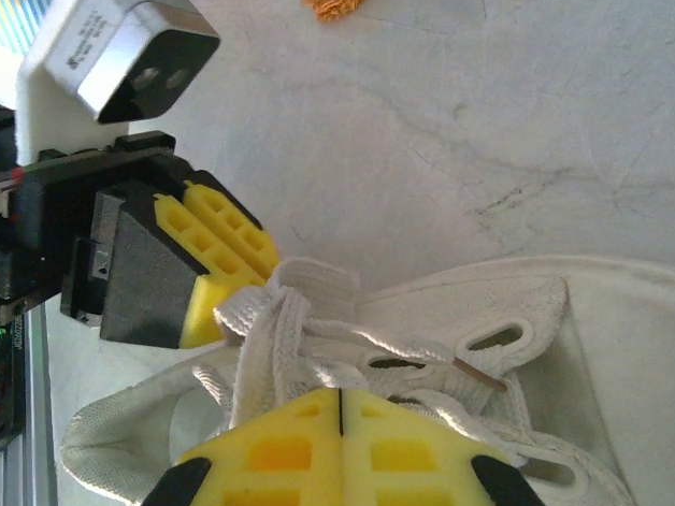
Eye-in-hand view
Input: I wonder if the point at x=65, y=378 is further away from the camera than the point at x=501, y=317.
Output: Yes.
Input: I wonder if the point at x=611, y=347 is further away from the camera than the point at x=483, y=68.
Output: No.
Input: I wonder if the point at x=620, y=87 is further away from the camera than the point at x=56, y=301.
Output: No.
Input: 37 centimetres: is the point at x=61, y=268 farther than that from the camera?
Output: No.
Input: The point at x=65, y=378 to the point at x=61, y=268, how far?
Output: 24.5 centimetres.
